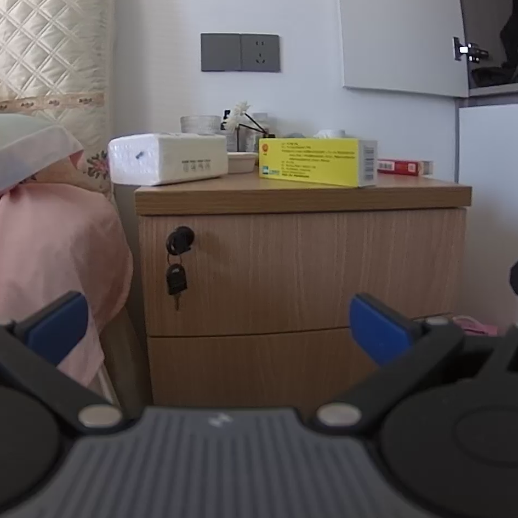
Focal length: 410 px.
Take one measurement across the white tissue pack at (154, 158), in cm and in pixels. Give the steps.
Physical size ≈ 15.6 cm
Edge pixels: (109, 163), (226, 152)
Size in the image = sqrt((226 - 109)^2 + (163 - 152)^2) = 118 px
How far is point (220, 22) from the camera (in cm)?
82.6
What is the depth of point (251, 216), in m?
0.430
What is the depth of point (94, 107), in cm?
71.2
